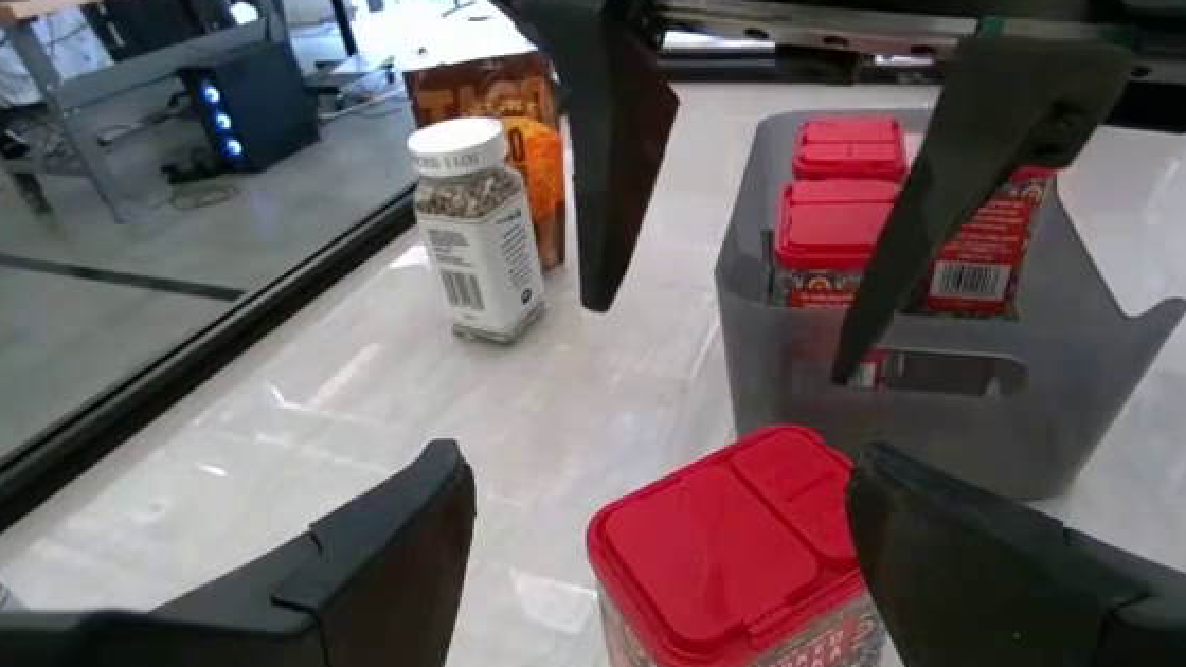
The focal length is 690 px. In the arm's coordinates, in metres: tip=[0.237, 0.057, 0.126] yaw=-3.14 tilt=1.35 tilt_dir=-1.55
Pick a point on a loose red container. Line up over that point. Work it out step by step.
Loose red container: pixel (742, 564)
Going straight down, the gripper lands at: (670, 626)
Error right in the picture ≈ 0.015 m
Error up in the picture ≈ 0.012 m
Picture right, in the arm's axes = (cos(yaw), sin(yaw)) = (cos(-3.14), sin(-3.14)) = (-1.000, -0.002)
Picture up, in the arm's axes = (-sin(yaw), cos(yaw)) = (0.002, -1.000)
Move = error right × picture right + error up × picture up = 0.015 × (-1.000, -0.002) + 0.012 × (0.002, -1.000) = (-0.015, -0.012) m
Target = tip + move = (0.237, 0.057) + (-0.015, -0.012) = (0.222, 0.045) m
Distance to move = √((-0.015)² + (-0.012)²) = 0.019 m
Lined up to begin with (within 0.02 m)? 0.019 < 0.02, so yes
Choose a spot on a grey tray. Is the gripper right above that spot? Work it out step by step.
Grey tray: pixel (1066, 373)
Going straight down, the gripper lands at: (670, 626)
Error right in the picture ≈ 0.130 m
Error up in the picture ≈ 0.094 m
Picture right, in the arm's axes = (cos(yaw), sin(yaw)) = (cos(-3.14), sin(-3.14)) = (-1.000, -0.002)
Picture up, in the arm's axes = (-sin(yaw), cos(yaw)) = (0.002, -1.000)
Move = error right × picture right + error up × picture up = 0.130 × (-1.000, -0.002) + 0.094 × (0.002, -1.000) = (-0.130, -0.094) m
Target = tip + move = (0.237, 0.057) + (-0.130, -0.094) = (0.107, -0.037) m
Distance to move = √((-0.130)² + (-0.094)²) = 0.160 m
Lined up (within 0.02 m)? 0.160 ≥ 0.02, so no
